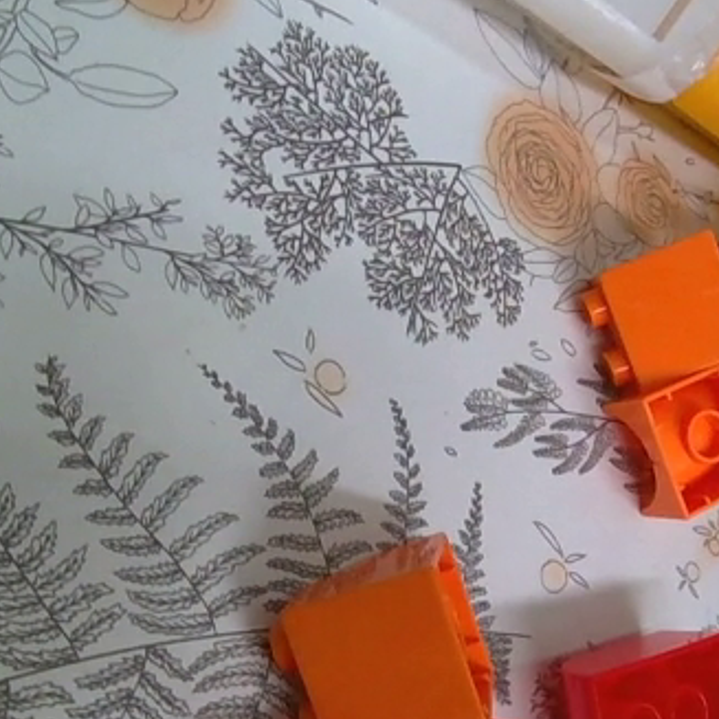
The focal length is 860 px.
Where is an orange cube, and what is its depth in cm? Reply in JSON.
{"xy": [667, 304], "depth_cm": 20.7}
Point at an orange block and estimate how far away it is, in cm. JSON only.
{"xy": [383, 643], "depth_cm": 14.8}
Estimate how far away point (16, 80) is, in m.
0.151
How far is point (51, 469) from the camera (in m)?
0.145
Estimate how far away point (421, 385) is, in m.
0.190
